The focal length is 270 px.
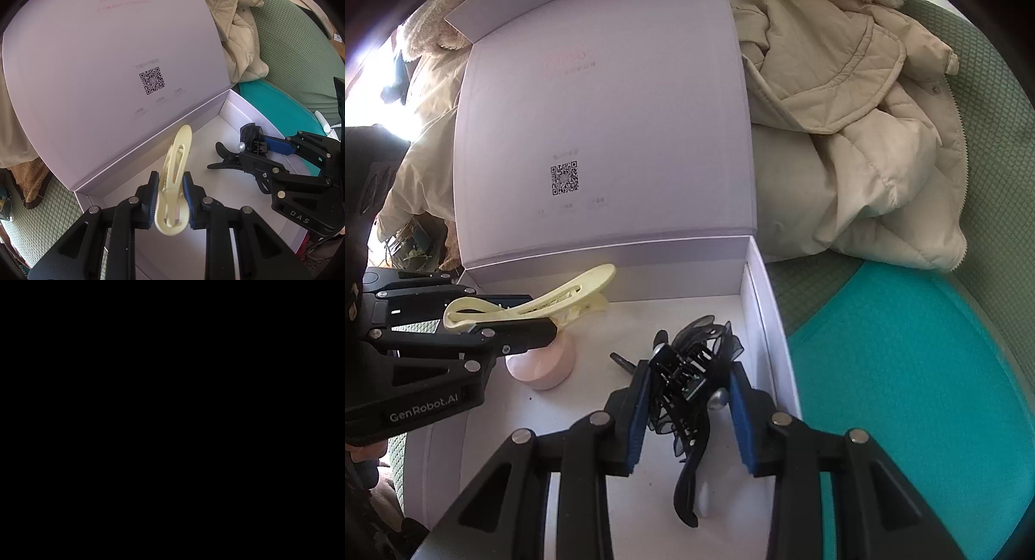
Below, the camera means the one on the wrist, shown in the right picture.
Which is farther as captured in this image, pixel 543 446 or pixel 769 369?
pixel 769 369

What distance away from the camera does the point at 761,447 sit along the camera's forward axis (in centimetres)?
6.7

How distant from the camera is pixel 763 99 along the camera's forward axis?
126 mm

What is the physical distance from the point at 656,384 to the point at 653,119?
0.461 feet

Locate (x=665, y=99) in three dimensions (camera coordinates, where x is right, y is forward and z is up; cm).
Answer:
(-1.3, 12.2, 11.4)

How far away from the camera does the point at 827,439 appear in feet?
0.22

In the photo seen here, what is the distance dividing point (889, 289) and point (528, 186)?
0.962 ft

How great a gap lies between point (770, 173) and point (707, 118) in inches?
2.27

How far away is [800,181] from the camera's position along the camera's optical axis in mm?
159

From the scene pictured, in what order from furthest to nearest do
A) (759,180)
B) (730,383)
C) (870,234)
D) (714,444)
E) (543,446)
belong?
(870,234) > (759,180) > (714,444) > (730,383) > (543,446)

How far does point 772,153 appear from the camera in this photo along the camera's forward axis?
6.07 inches

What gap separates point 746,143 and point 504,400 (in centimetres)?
23.7

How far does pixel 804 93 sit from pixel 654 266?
180mm

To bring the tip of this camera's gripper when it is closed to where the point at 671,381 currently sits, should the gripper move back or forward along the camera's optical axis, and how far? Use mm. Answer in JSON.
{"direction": "back", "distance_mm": 22}

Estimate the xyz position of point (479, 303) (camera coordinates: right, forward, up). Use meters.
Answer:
(-0.118, 0.115, -0.003)

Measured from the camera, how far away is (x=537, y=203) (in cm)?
14.3

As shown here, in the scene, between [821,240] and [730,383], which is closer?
[730,383]

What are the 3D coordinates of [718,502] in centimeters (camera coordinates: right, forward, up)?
(1.7, 11.1, -11.1)

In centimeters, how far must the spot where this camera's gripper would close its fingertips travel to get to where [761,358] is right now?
4.0

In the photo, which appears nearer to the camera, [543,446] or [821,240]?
[543,446]

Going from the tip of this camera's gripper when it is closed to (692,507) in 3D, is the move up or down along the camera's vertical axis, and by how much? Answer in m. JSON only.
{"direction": "down", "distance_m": 0.070}

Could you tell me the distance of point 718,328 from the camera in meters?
0.12

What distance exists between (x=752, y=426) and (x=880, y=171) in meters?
0.19

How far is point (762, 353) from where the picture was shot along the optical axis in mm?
135

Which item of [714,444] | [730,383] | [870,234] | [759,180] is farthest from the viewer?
[870,234]

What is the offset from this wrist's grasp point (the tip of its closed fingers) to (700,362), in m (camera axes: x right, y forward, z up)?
(0.004, -0.018, 0.009)

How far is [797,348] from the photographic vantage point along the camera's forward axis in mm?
166
